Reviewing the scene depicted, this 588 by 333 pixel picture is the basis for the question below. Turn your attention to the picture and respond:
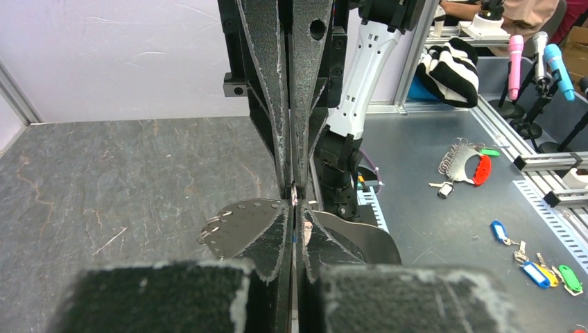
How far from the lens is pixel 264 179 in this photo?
0.67m

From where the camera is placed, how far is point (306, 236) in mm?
99

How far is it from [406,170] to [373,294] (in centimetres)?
71.7

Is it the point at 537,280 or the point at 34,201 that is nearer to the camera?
the point at 537,280

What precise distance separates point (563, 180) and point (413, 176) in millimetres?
361

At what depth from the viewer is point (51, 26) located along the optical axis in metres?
0.66

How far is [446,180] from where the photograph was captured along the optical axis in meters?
0.69

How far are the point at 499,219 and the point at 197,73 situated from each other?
2.547 ft

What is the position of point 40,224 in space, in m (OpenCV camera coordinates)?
(-0.491, 0.108, 0.564)

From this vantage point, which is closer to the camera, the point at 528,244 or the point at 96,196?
the point at 528,244

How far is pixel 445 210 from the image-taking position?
624 mm

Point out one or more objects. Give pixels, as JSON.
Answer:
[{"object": "keyring", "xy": [238, 225]}]

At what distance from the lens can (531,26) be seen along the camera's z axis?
1.27 meters

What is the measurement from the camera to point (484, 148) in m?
0.77

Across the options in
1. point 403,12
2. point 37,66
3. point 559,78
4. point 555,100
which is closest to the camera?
point 403,12

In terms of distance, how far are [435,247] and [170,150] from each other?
62.0 centimetres

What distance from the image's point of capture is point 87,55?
27.83 inches

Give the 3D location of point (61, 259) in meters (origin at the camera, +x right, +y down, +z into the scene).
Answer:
(-0.414, 0.160, 0.517)
